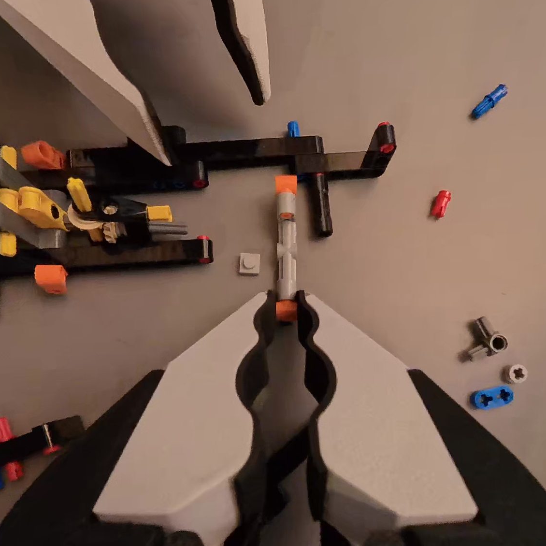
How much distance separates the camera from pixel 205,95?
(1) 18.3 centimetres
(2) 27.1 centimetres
(1)
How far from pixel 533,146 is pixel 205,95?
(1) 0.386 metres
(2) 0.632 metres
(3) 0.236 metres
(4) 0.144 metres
(4)
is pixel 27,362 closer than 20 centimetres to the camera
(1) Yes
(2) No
(1)
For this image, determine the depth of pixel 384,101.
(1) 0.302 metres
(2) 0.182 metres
(2)
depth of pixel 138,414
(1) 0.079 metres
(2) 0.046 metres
(1)
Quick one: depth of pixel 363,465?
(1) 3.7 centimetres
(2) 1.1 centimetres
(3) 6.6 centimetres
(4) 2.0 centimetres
(3)
